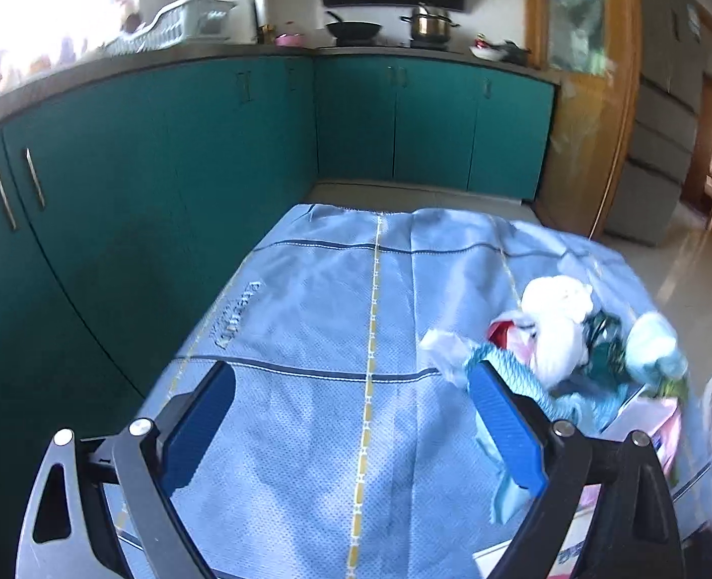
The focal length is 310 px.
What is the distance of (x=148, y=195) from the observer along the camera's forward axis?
509 mm

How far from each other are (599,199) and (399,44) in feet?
4.822

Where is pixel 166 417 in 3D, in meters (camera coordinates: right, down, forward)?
(-0.055, 0.038, 0.072)

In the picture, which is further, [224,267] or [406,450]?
[224,267]

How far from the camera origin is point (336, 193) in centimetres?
159.3

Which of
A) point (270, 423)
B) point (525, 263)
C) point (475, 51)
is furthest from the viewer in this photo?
point (475, 51)

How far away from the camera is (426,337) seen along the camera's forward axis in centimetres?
20.6

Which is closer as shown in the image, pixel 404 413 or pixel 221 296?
pixel 404 413

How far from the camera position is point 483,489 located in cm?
15.6

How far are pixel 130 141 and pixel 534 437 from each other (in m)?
0.673

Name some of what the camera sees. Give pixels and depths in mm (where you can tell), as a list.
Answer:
- striped bag (515, 364): 147 mm
- white bag (555, 309)

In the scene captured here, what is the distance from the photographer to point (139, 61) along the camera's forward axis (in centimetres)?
34.9

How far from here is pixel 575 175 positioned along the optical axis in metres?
1.076

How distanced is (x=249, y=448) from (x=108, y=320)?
47.0 cm

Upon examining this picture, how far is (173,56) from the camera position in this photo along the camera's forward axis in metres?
0.433

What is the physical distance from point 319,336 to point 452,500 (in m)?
0.166

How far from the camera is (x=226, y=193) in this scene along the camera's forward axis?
0.807 meters

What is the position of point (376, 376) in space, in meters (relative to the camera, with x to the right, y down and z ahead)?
(0.016, 0.066, 0.228)
